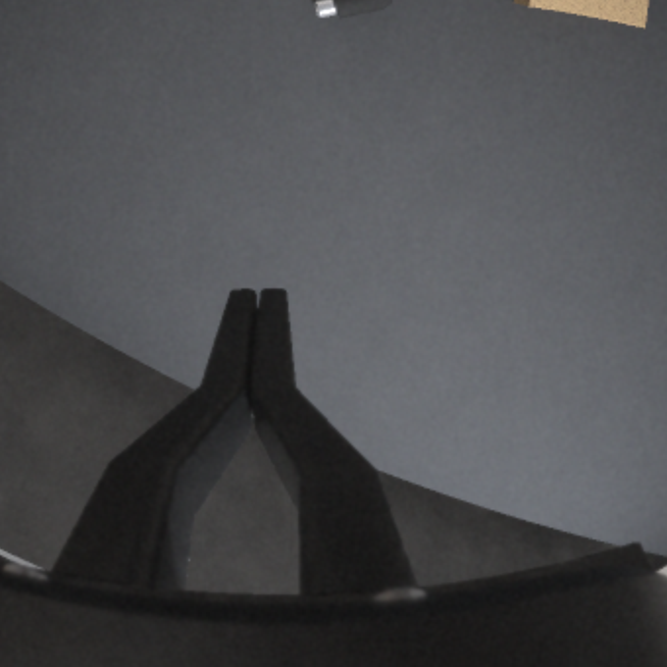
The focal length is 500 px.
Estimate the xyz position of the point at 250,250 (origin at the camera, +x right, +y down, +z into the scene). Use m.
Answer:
(-0.069, -0.069, 0.409)

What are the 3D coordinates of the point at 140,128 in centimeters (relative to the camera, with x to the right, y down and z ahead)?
(-14.6, -15.0, 33.5)

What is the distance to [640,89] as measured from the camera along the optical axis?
32.0cm

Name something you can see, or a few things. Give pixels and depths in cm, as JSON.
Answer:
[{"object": "plug", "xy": [356, 0], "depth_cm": 26.7}]

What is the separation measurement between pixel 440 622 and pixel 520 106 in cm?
37.9

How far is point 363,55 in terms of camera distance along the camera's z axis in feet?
1.010

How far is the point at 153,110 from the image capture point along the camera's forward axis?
0.327 metres

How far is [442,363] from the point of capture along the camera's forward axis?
1.650 ft

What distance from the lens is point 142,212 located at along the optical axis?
38.3cm

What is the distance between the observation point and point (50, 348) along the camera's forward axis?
556 millimetres

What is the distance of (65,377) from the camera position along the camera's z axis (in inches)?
21.58

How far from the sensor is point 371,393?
0.527 m
